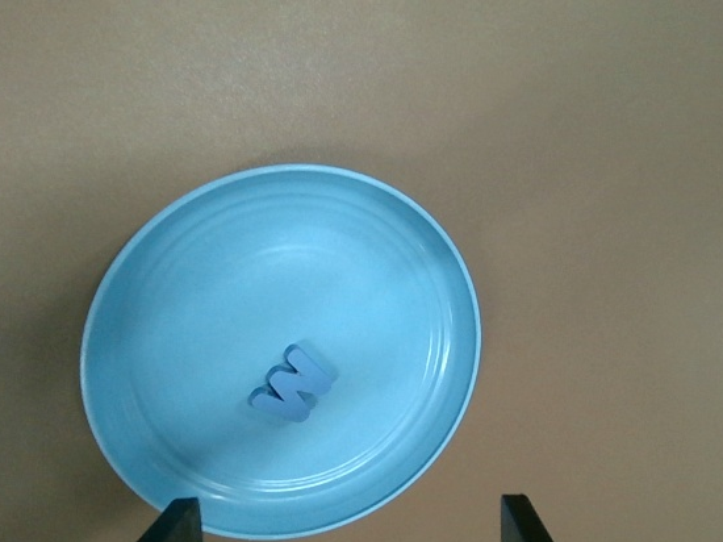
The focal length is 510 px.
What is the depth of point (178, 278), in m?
0.240
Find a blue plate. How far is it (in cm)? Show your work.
Pixel: (280, 358)
Edges: (82, 351), (479, 351)
Apparent span = 479 - 82 = 397 px
Physical span ≈ 19.5 cm
Depth = focal length · physical span / apparent span = 510 · 19.5 / 397 = 25.1 cm
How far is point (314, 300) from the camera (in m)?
0.267
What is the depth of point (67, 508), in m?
0.259
